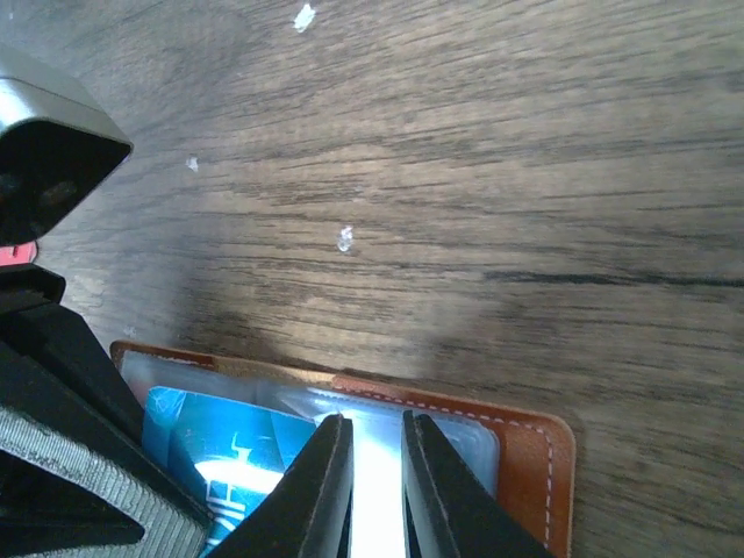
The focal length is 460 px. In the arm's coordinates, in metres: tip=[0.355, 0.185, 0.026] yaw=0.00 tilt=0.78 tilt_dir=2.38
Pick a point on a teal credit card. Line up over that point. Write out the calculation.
Teal credit card: pixel (228, 450)
Where the gripper would land: (401, 433)
Gap right in the picture ≈ -0.043 m
Gap up in the picture ≈ -0.008 m
Picture right, in the arm's axes = (cos(yaw), sin(yaw)) = (cos(0.00), sin(0.00)) = (1.000, 0.000)
Picture up, in the arm's axes = (-sin(yaw), cos(yaw)) = (0.000, 1.000)
Move = gap right × picture right + gap up × picture up = -0.043 × (1.000, 0.000) + (-0.008) × (0.000, 1.000) = (-0.043, -0.008) m
Target = tip + move = (0.355, 0.185) + (-0.043, -0.008) = (0.312, 0.177) m
Length of the move = √((-0.043)² + (-0.008)²) = 0.044 m
Already lined up (within 0.02 m)? 0.044 ≥ 0.02, so no
